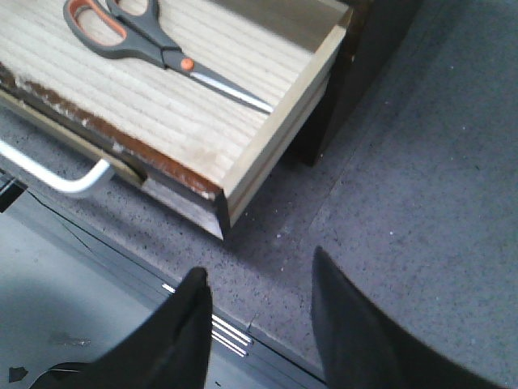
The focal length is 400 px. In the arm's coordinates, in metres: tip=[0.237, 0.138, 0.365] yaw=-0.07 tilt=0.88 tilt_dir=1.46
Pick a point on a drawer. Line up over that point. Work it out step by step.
Drawer: at (198, 150)
Going straight down, the gripper lands at: (252, 373)
Offset right in the picture: about -0.040 m
Offset up in the picture: about 0.135 m
Picture right, in the arm's axes = (cos(yaw), sin(yaw)) = (cos(-0.07), sin(-0.07)) = (0.998, -0.070)
Picture up, in the arm's axes = (-sin(yaw), cos(yaw)) = (0.070, 0.998)
Move = offset right * picture right + offset up * picture up = -0.040 * (0.998, -0.070) + 0.135 * (0.070, 0.998) = (-0.030, 0.138) m
Goal = tip + move = (0.237, 0.138) + (-0.030, 0.138) = (0.207, 0.276) m
Distance to move = sqrt((-0.030)^2 + 0.138^2) = 0.141 m
Lined up before the move (within 0.02 m)? 0.141 >= 0.02, so no
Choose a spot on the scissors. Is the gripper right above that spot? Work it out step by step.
Scissors: at (146, 42)
Going straight down, the gripper lands at: (252, 373)
Offset right in the picture: about -0.084 m
Offset up in the picture: about 0.227 m
Picture right, in the arm's axes = (cos(yaw), sin(yaw)) = (cos(-0.07), sin(-0.07)) = (0.998, -0.070)
Picture up, in the arm's axes = (-sin(yaw), cos(yaw)) = (0.070, 0.998)
Move = offset right * picture right + offset up * picture up = -0.084 * (0.998, -0.070) + 0.227 * (0.070, 0.998) = (-0.068, 0.232) m
Goal = tip + move = (0.237, 0.138) + (-0.068, 0.232) = (0.169, 0.370) m
Distance to move = sqrt((-0.068)^2 + 0.232^2) = 0.242 m
Lined up (within 0.02 m)? 0.242 >= 0.02, so no
